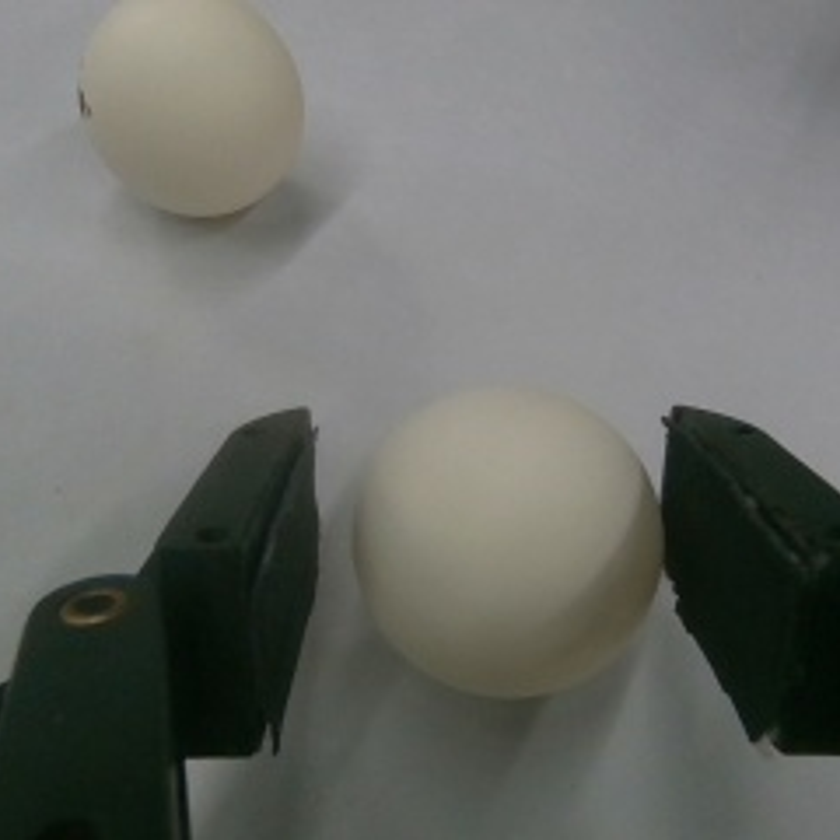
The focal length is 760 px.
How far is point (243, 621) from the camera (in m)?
0.07
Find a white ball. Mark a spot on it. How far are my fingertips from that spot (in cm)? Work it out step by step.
Where the fingertips would meet: at (481, 470), depth ≈ 11.4 cm
White ball: at (505, 516), depth ≈ 7.7 cm
Forward = object depth - fingertip depth = 7.7 - 11.4 = -3.7 cm
Right of the fingertips ≈ -0.1 cm
Down from the fingertips ≈ 0.2 cm
Total distance = sqrt(forward^2 + right^2 + down^2) = sqrt((-3.7)^2 + (-0.1)^2 + 0.2^2) = 3.7 cm
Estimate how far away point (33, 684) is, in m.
0.06
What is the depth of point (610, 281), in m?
0.16
